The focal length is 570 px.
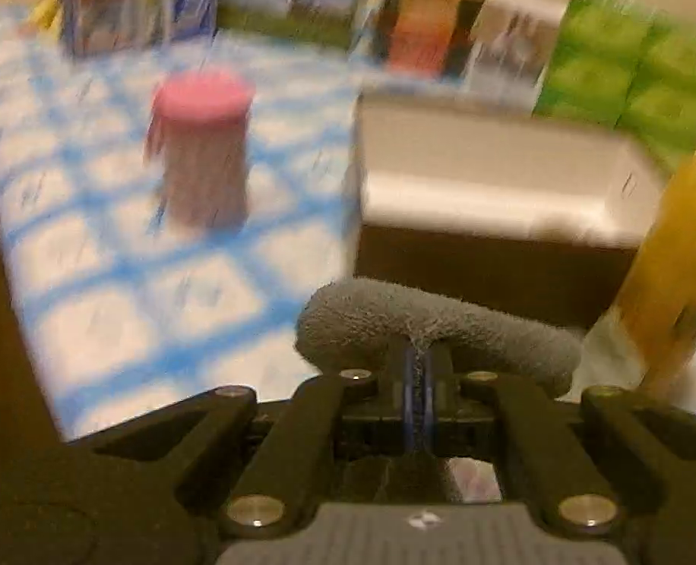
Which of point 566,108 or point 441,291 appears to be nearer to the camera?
point 441,291

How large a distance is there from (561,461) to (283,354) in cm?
39.8

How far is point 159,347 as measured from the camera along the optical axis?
0.443m

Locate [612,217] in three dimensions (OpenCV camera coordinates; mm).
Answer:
(334, -78, 660)

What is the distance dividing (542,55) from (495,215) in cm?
34.6

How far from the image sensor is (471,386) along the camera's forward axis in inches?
4.28

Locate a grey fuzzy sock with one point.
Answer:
[439,330]

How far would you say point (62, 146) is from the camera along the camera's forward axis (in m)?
0.638

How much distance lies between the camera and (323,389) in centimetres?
10.4

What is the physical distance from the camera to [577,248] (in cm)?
42.5

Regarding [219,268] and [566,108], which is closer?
[219,268]

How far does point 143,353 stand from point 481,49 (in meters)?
0.721

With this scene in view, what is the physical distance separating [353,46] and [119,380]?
31.44 inches

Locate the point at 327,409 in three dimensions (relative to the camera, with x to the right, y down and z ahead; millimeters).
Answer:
(-4, 22, 95)

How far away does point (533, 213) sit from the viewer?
0.665 m

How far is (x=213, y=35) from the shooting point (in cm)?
97.3

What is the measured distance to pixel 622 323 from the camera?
16.42 inches
